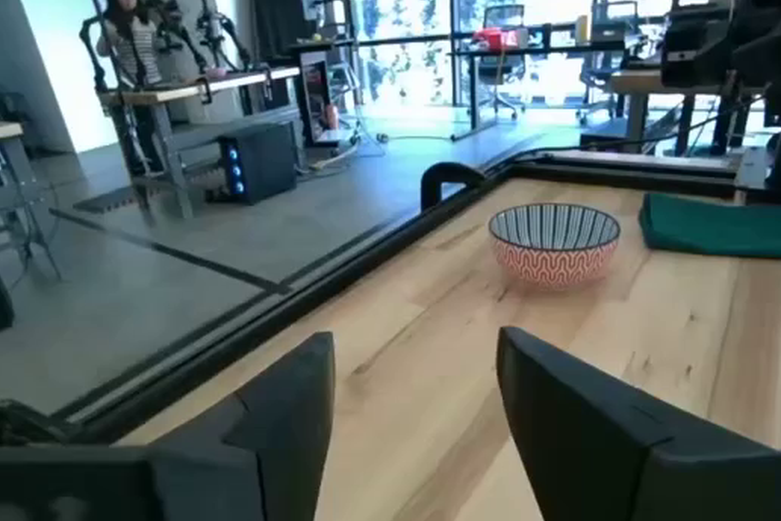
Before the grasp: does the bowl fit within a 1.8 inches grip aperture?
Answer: no
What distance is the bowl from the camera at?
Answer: about 17.3 inches
